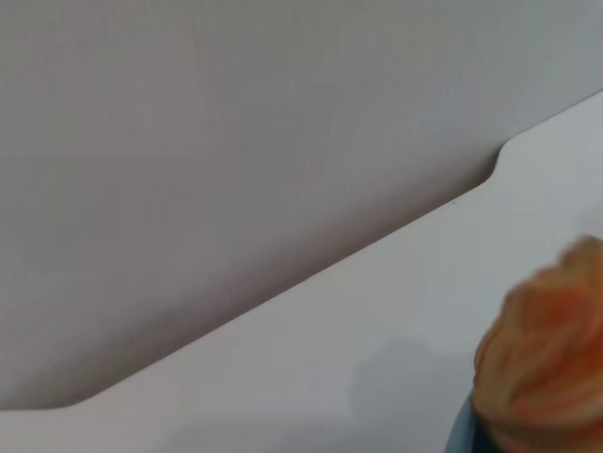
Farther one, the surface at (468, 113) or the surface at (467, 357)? surface at (468, 113)
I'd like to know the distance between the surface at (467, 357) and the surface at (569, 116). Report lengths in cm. 24.8
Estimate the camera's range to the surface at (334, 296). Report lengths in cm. 35.0
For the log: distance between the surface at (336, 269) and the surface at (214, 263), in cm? 8.0
